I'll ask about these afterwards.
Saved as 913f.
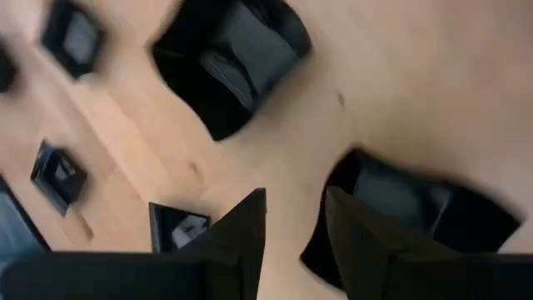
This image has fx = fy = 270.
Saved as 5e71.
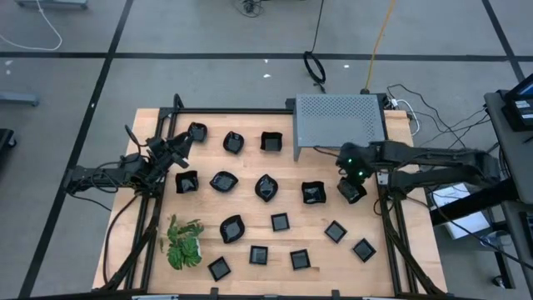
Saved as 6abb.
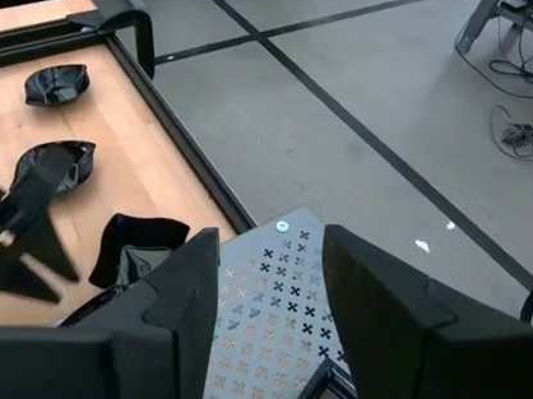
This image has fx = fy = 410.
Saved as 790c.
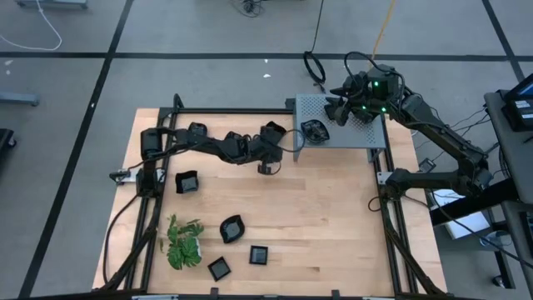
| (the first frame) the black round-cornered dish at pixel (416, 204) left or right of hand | Right |
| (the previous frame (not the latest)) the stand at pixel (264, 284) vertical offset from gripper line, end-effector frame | 112 millimetres down |
